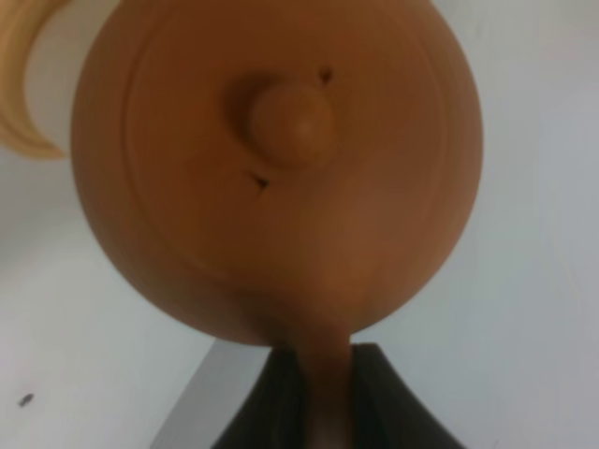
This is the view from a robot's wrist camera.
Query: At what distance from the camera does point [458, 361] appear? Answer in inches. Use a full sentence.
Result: Relative to the camera, point [458, 361] sits at a depth of 18.6 inches.
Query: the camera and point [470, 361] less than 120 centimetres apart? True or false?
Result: True
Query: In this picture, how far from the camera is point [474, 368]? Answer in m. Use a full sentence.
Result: Relative to the camera, point [474, 368] sits at a depth of 0.471 metres.
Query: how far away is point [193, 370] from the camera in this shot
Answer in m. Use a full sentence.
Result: In camera coordinates, point [193, 370] has a depth of 0.447 metres.
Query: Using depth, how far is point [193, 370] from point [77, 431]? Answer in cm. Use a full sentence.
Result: A straight line from point [193, 370] to point [77, 431] would be 12.2 centimetres long.
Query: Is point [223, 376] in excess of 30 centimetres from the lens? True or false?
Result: True
